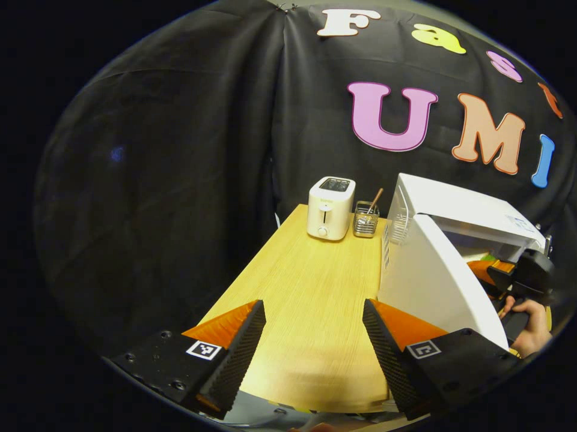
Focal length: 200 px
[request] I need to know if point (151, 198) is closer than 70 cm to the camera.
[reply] Yep.
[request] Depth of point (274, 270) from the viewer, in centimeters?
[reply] About 45 cm.
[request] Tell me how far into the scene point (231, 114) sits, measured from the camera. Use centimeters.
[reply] About 48 cm.
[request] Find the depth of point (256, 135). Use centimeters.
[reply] About 61 cm.
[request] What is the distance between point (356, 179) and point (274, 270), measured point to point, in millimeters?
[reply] About 485 mm.
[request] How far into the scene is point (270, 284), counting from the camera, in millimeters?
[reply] About 407 mm.
